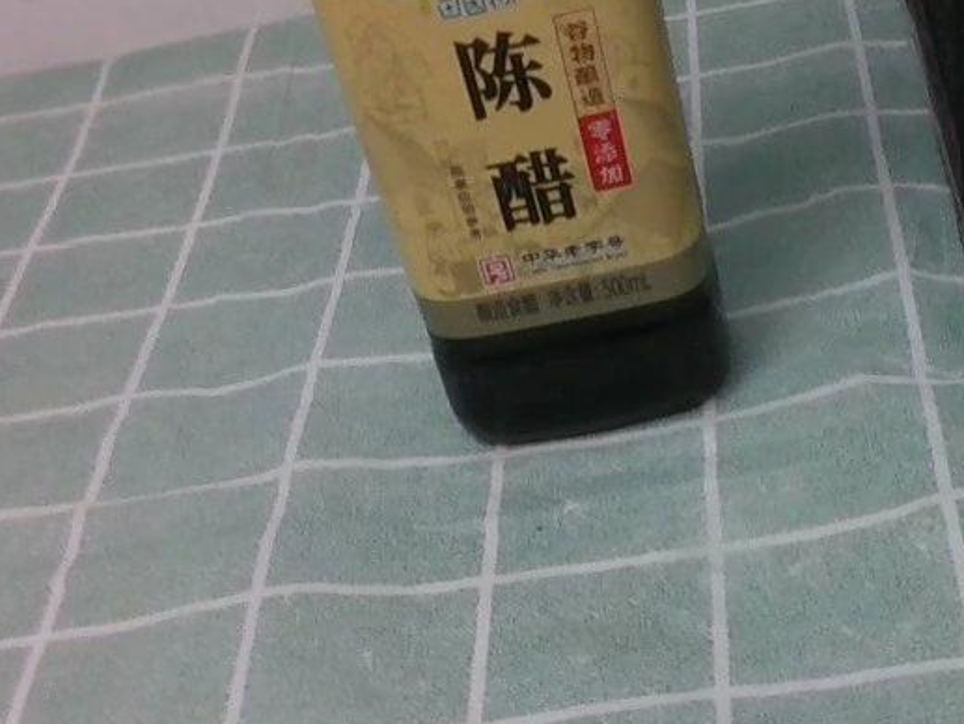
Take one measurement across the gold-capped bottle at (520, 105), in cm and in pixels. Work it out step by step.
Physical span ≈ 6.7 cm
Edge pixels: (359, 137), (674, 75)
Apparent span = sqrt((674 - 359)^2 + (137 - 75)^2) = 321 px
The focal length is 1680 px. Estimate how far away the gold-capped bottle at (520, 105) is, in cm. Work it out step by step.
Depth = focal length * physical span / apparent span = 1680 * 6.7 / 321 = 35.1 cm
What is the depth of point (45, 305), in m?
0.503
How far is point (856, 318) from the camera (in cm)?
43.1
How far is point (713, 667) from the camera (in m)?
0.353
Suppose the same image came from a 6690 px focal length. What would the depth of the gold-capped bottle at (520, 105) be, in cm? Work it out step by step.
Depth = focal length * physical span / apparent span = 6690 * 6.7 / 321 = 139.6 cm
